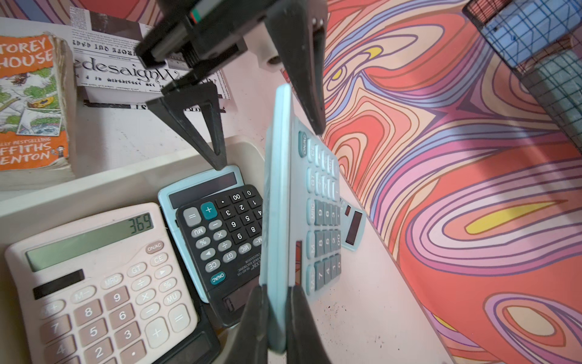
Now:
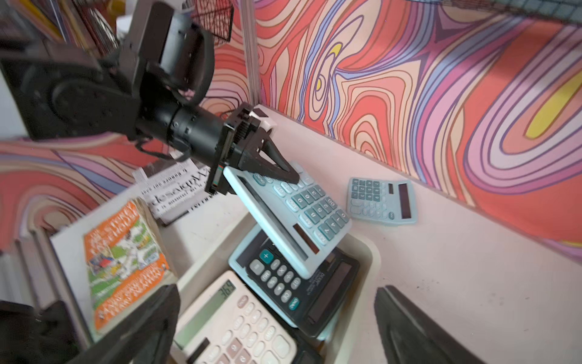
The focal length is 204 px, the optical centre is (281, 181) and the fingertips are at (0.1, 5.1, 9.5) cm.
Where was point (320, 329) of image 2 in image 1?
[237, 321]
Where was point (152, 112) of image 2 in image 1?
out of view
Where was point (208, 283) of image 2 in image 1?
[117, 204]
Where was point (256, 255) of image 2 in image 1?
[197, 203]
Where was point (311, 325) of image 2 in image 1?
[228, 312]
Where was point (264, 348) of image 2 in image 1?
[157, 313]
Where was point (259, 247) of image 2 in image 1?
[204, 196]
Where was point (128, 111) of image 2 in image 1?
out of view
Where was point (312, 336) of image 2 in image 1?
[224, 322]
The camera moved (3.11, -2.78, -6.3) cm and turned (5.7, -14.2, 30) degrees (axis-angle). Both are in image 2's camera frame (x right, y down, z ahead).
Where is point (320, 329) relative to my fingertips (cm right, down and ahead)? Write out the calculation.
Match in image 1: (237, 321)
Lens distortion: small, but non-square pixels can throw off triangulation
Estimated depth ≈ 25.3 cm
Right of the camera ≈ 5.0 cm
Down from the camera ≈ 17.2 cm
Offset = (right, down, depth) − fingertips = (5.0, 17.2, 25.3) − (0.1, 5.1, 9.5) = (4.9, 12.1, 15.8) cm
Between the fingers? no
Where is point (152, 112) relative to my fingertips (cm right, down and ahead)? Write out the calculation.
Match in image 1: out of view, so can't triangulate
Estimated depth ≈ 21.2 cm
Right of the camera ≈ -13.4 cm
Down from the camera ≈ -6.7 cm
Offset = (right, down, depth) − fingertips = (-13.4, -6.7, 21.2) − (0.1, 5.1, 9.5) = (-13.5, -11.8, 11.7) cm
Between the fingers? no
